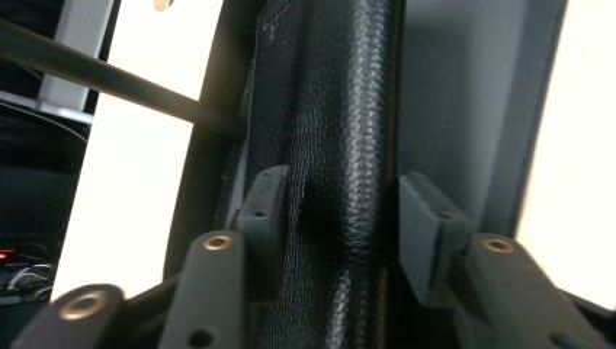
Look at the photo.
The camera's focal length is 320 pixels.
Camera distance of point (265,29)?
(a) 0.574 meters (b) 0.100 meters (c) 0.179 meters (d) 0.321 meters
(c)
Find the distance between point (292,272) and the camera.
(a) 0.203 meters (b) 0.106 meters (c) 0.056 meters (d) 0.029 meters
(b)
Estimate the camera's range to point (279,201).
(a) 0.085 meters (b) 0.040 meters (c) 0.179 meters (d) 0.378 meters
(a)
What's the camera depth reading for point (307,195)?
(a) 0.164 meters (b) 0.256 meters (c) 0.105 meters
(c)
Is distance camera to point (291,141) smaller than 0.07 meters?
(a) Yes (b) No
(b)
